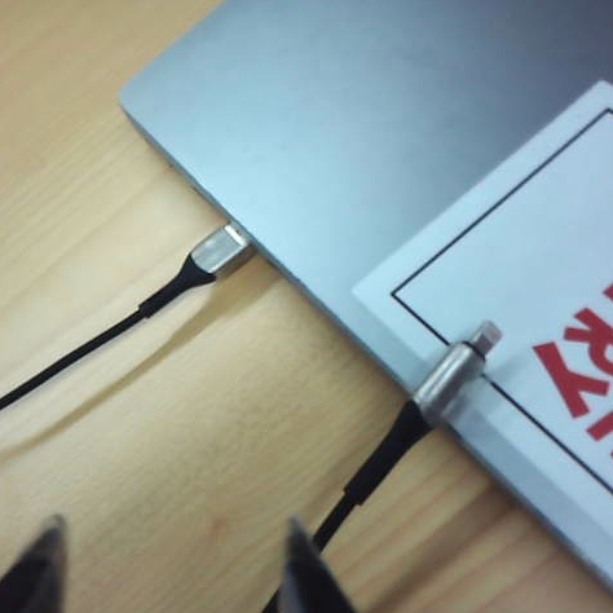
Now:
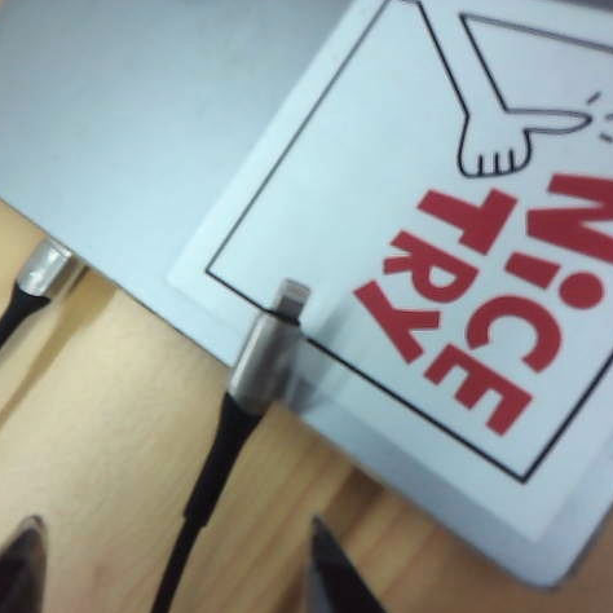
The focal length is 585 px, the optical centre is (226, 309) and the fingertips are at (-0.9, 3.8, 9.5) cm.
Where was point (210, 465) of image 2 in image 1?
[378, 457]
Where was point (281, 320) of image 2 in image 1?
[475, 353]
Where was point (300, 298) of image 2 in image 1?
[492, 339]
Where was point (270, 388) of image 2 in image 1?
[449, 408]
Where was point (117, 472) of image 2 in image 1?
[248, 443]
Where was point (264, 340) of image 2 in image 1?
[457, 366]
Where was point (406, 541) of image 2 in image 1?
[519, 561]
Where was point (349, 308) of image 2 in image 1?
[527, 359]
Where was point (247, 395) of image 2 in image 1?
[431, 409]
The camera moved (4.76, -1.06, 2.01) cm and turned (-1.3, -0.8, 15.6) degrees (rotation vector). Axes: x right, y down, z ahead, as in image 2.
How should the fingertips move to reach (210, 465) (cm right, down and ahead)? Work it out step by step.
In image 1: (378, 457)
Lens distortion: small
Without the rotation = (378, 457) rotated by (1.3, 0.8, -15.6) degrees = (418, 396)
Parallax in x = 418 − 210 = 208 px
Pixels from centre = 418 − 226 = 192 px
Depth = (focal length × move right − pixels from centre × move ahead) / parallax = (585 × 4.76 − 192 × 2.01) / 208 = (2784.6 − 385.92) / 208 = 2398.68 / 208 = 11.5 cm
Right of the camera = (x − centre x) × depth / focal length = (210 − 226) × 11.5 / 585 = -0.3 cm
Down from the camera = (y − centre y) × depth / focal length = (465 − 309) × 11.5 / 585 = 3.1 cm
Offset = (right, down, depth) − fingertips = (-0.3, 3.1, 11.5) − (-0.9, 3.8, 9.5) = (0.6, -0.7, 2.0) cm
Between the fingers? no
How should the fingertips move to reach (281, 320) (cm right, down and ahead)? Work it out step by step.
In image 1: (475, 353)
Lens distortion: small
Without the rotation = (475, 353) rotated by (1.3, 0.8, -15.6) degrees = (485, 270)
Parallax in x = 485 − 281 = 204 px
Pixels from centre = 485 − 226 = 259 px
Depth = (focal length × move right − pixels from centre × move ahead) / parallax = (585 × 4.76 − 259 × 2.01) / 204 = (2784.6 − 520.59) / 204 = 2264.01 / 204 = 11.1 cm
Right of the camera = (x − centre x) × depth / focal length = (281 − 226) × 11.1 / 585 = 1.0 cm
Down from the camera = (y − centre y) × depth / focal length = (320 − 309) × 11.1 / 585 = 0.2 cm
Offset = (right, down, depth) − fingertips = (1.0, 0.2, 11.1) − (-0.9, 3.8, 9.5) = (1.9, -3.6, 1.6) cm
Between the fingers? no
